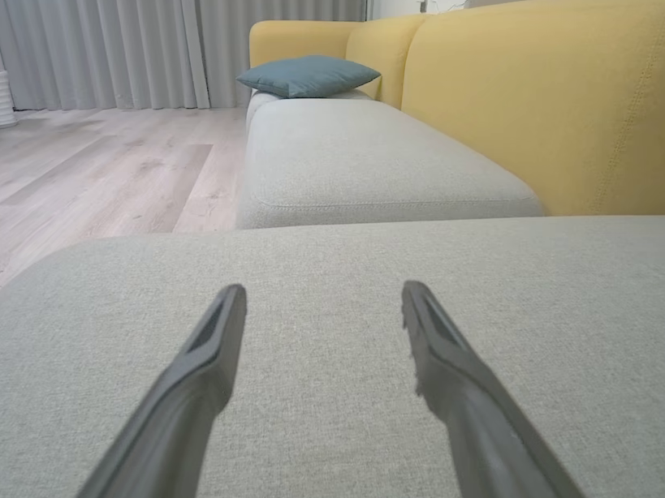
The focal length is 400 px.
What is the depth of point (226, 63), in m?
3.419
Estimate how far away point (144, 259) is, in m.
0.421
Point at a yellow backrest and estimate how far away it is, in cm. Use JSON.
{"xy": [608, 90], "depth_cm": 62.5}
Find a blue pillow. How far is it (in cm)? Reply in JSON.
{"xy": [316, 75], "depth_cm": 164.8}
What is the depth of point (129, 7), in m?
3.110
